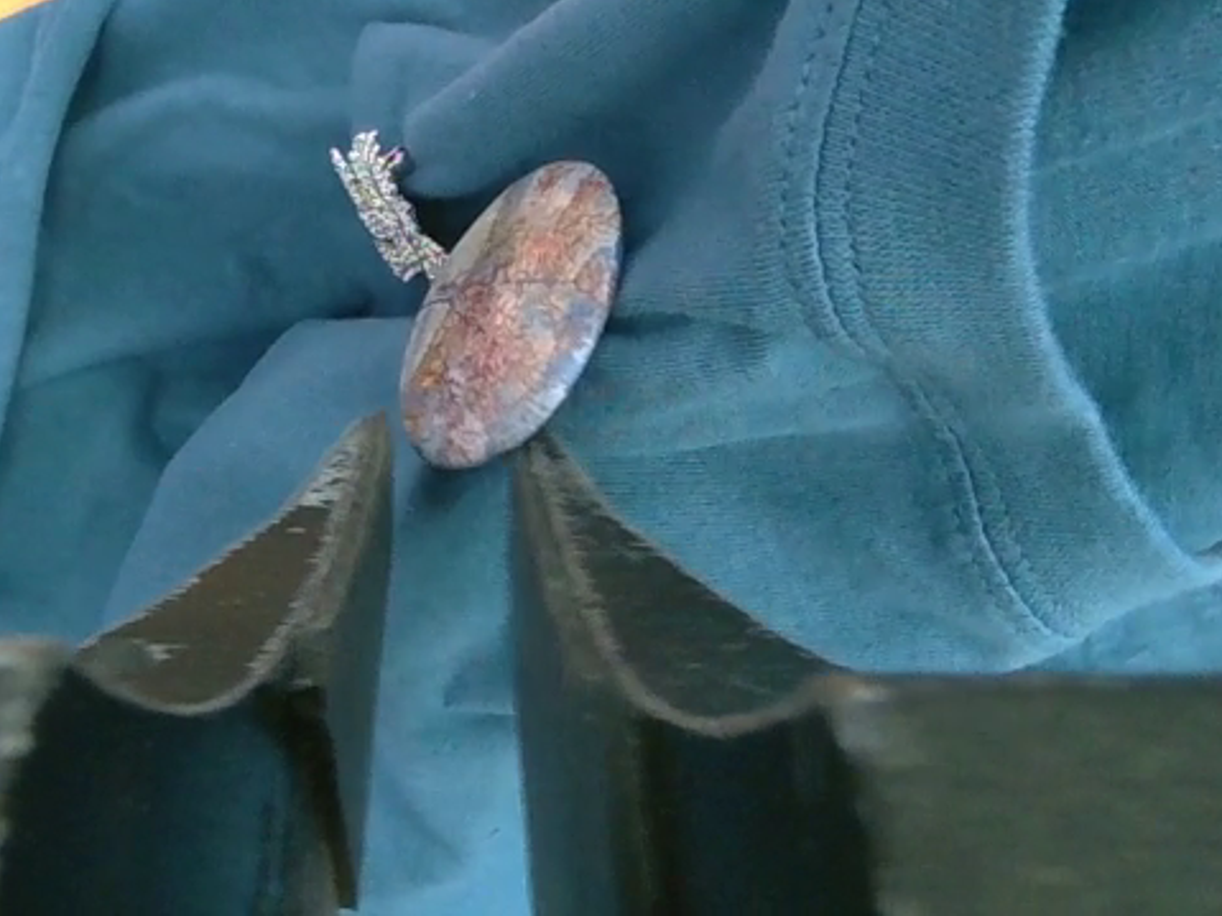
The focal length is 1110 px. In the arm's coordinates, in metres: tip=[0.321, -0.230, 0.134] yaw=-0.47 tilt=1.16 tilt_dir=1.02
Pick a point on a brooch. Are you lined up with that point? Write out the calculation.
Brooch: at (514, 312)
Where the gripper would land if lowered vertically: (451, 443)
Error right in the picture ~ 0.006 m
Error up in the picture ~ 0.015 m
Picture right, in the arm's axes = (cos(yaw), sin(yaw)) = (cos(-0.47), sin(-0.47)) = (0.892, -0.453)
Picture up, in the arm's axes = (-sin(yaw), cos(yaw)) = (0.453, 0.892)
Move = error right * picture right + error up * picture up = 0.006 * (0.892, -0.453) + 0.015 * (0.453, 0.892) = (0.012, 0.011) m
New position = tip + move = (0.321, -0.230) + (0.012, 0.011) = (0.333, -0.219) m
Length of the move = sqrt(0.012**2 + 0.011**2) = 0.016 m
Lined up (within 0.02 m)? 0.016 < 0.02, so yes
